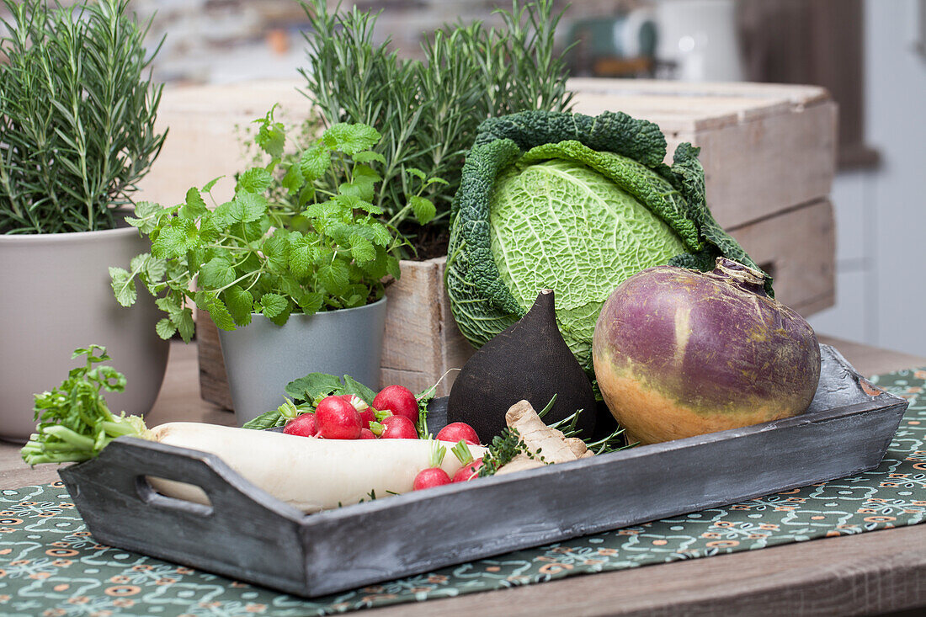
### Quick one: depth of the white daikon radish at (304,464) (centimetres)? Format: JSON
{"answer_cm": 86.0}

### Is the distance from the camera to the dark gray wooden tray at (469,507) greater than the distance to the savoy cabbage? Format: JSON
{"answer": false}

### Is the point at (622,237) less than 47 cm out from the lens? Format: JSON
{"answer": false}

### Can you estimate how far the dark gray wooden tray at (469,507) is from the savoy cabbage at (572,220) (centimetres)? Format: JSON
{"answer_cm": 29.9}

### Estimate the true distance between the purple top turnip at (700,352) and the point at (588,165). Measure in centimetres. Format: JSON
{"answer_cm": 22.9}

### Next, the distance between the white daikon radish at (304,464) and the point at (622,237). Measure in centimetres. Format: JSON
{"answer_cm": 29.4}

### i need the depth for the purple top turnip
Measure in centimetres. Format: JSON
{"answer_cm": 87.9}

